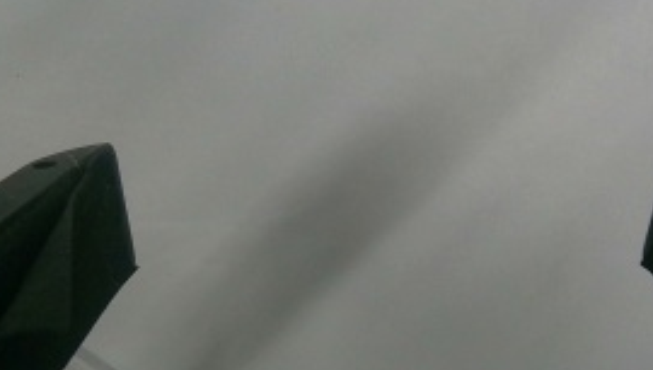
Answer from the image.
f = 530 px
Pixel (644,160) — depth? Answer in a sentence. Along the camera's viewing axis, pixel (644,160) is 0.152 m out.
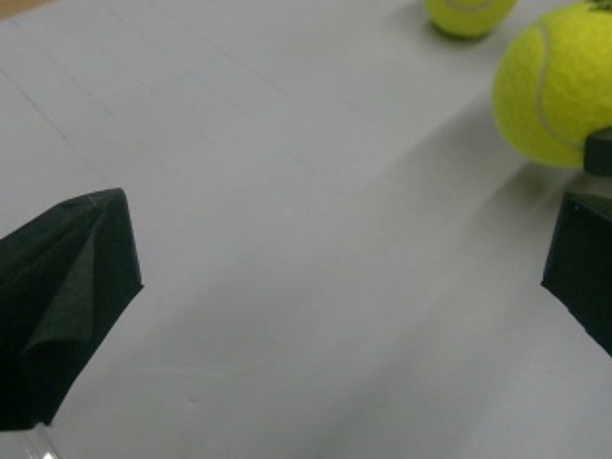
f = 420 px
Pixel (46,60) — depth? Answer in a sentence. Along the camera's viewing axis, pixel (46,60) is 0.298 m out.
